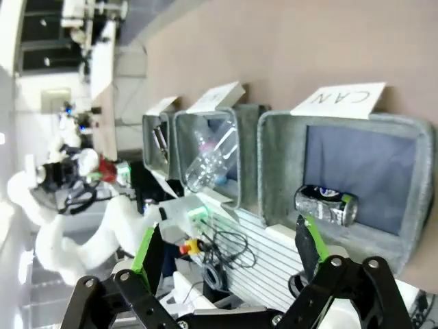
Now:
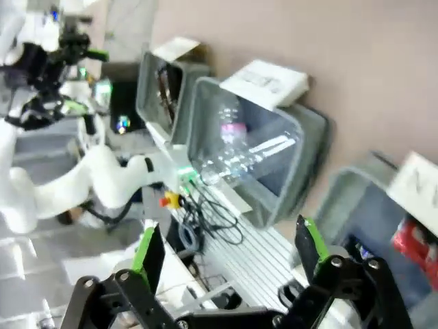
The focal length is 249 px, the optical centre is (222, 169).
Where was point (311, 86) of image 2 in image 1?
[247, 90]
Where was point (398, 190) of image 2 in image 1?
[303, 108]
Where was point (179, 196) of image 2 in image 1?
[197, 240]
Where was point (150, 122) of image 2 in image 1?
[155, 170]
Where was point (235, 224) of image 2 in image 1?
[245, 246]
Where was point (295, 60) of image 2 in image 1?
[234, 78]
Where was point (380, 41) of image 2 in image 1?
[277, 33]
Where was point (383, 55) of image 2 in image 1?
[281, 41]
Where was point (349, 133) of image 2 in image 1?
[280, 107]
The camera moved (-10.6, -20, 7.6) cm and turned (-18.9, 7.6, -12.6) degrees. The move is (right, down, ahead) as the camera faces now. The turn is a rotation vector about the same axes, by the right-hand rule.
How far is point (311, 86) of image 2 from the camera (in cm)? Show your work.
Same point in image 1: (247, 90)
Lens distortion: too large to triangulate
Depth by eye ≈ 40.1 cm
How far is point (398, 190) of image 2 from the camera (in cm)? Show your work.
Same point in image 1: (303, 108)
Lens distortion: too large to triangulate
Depth by eye ≈ 24.1 cm
